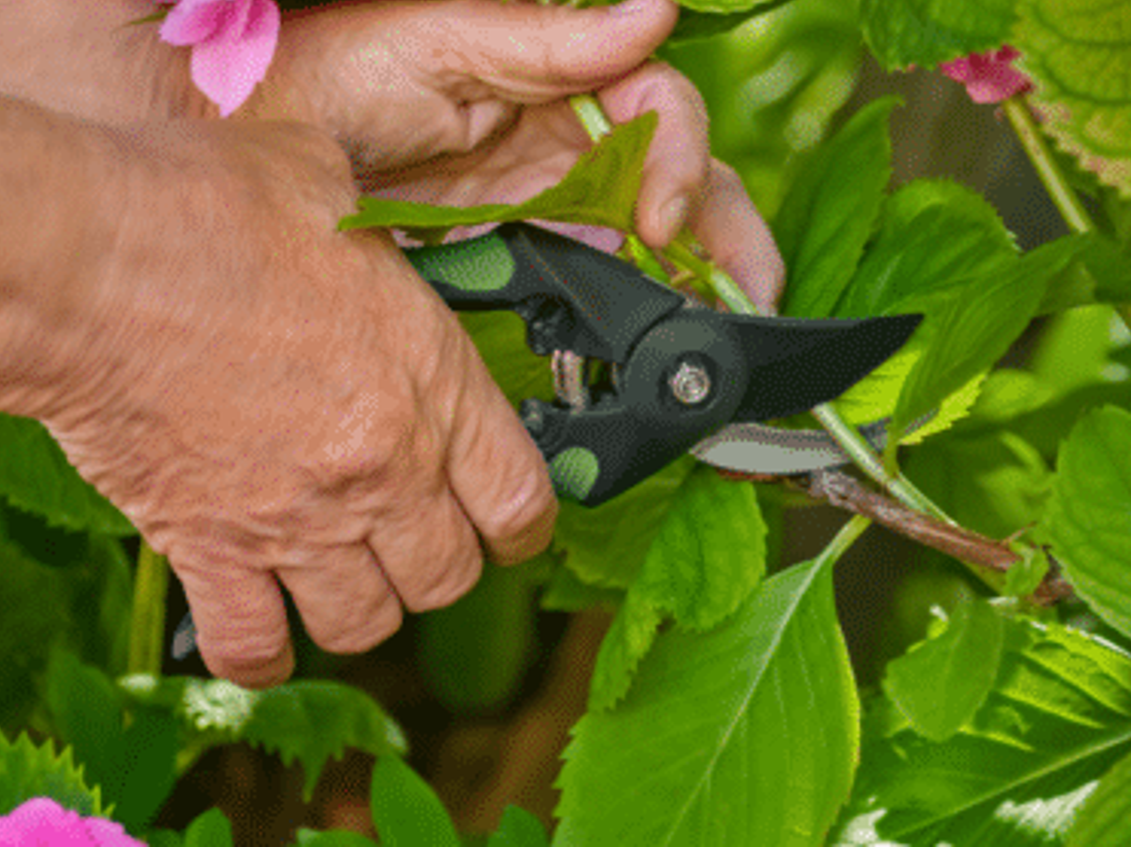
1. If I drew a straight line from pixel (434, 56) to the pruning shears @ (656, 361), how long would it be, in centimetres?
10.8
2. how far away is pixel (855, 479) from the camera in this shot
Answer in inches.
22.8
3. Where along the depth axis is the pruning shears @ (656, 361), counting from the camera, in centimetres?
56.8
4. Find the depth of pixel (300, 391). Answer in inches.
22.0
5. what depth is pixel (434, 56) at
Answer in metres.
0.613
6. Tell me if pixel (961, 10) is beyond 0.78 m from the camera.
No
